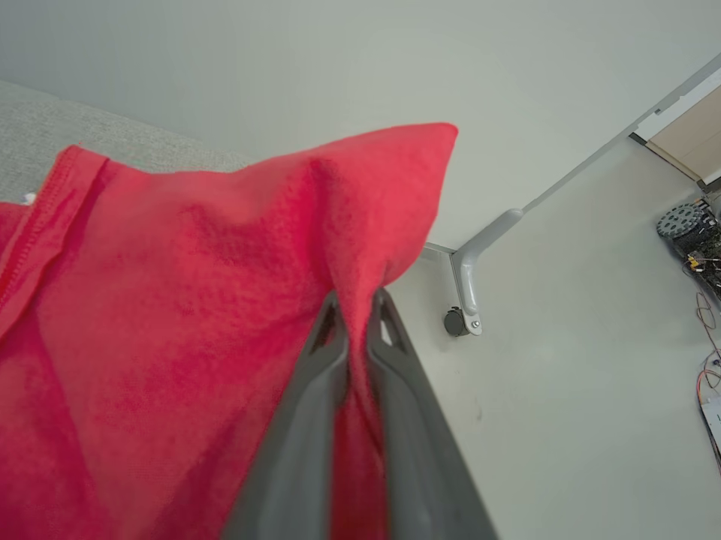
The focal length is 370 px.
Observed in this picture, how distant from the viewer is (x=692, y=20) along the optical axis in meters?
0.460

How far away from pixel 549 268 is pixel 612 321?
0.283m

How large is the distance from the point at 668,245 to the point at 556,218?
976mm

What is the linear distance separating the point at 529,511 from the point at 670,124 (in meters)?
3.191

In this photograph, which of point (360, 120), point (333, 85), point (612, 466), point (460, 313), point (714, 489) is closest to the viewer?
point (333, 85)

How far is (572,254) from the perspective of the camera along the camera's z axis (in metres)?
1.345

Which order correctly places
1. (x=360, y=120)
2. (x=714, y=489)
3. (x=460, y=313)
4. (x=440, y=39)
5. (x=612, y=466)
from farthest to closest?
(x=714, y=489)
(x=612, y=466)
(x=460, y=313)
(x=360, y=120)
(x=440, y=39)

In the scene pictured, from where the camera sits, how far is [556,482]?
0.793 m

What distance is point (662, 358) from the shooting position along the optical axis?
50.57 inches

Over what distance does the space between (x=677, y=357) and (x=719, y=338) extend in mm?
549

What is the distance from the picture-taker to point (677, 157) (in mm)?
3017

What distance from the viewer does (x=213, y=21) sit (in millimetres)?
421

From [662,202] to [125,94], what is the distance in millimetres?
2828

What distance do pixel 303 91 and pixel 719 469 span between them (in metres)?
1.590

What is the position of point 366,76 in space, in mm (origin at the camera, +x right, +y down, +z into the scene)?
(8, -261, 499)

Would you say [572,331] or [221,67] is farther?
[572,331]

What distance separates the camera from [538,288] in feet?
3.689

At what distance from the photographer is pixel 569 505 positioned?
779 mm

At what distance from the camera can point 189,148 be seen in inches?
10.54

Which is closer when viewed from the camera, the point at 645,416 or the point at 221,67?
the point at 221,67

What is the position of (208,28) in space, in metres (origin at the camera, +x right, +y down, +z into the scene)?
(-0.182, -0.290, 0.428)

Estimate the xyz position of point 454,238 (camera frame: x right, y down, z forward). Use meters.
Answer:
(0.207, -0.068, 0.832)

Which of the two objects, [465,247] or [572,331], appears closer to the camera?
[465,247]
